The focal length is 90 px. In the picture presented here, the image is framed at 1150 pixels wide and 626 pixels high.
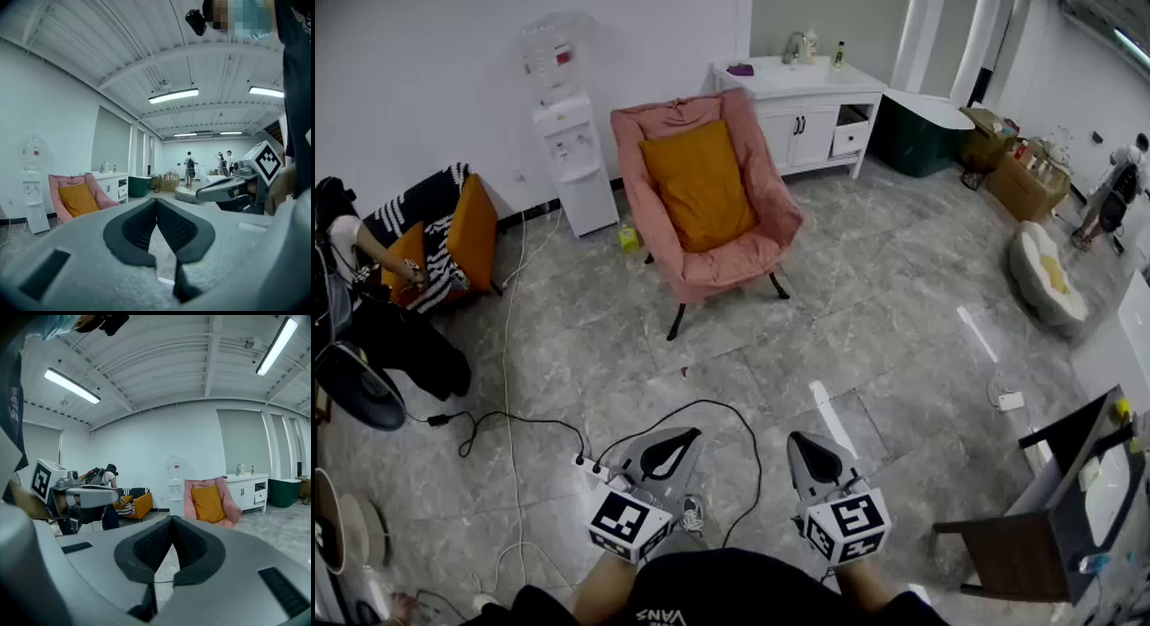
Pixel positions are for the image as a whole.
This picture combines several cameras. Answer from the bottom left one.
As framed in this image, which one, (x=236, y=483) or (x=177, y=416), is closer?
(x=236, y=483)

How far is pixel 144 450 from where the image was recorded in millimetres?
2357

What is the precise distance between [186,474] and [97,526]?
93.12 inches

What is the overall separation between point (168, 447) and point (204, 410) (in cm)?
132.4

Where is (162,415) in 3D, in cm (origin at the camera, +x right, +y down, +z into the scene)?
(14.2, -144.7, 217.3)

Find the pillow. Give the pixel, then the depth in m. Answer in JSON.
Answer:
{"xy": [208, 503], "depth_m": 0.999}

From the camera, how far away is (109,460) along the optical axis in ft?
9.13

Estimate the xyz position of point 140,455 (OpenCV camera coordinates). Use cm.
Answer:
(-40.9, -38.7, 240.2)

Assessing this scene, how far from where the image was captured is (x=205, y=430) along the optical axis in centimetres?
182.0

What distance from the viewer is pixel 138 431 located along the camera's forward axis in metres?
2.41

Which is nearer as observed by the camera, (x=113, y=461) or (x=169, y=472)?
(x=169, y=472)

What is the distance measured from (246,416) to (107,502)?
10.420 feet

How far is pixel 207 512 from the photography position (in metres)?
0.93

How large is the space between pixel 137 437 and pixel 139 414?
0.72m

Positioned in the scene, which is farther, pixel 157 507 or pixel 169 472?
pixel 157 507

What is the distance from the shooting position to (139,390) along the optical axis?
1.75 m

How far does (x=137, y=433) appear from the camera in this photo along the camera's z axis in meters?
2.43

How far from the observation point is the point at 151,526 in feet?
0.28
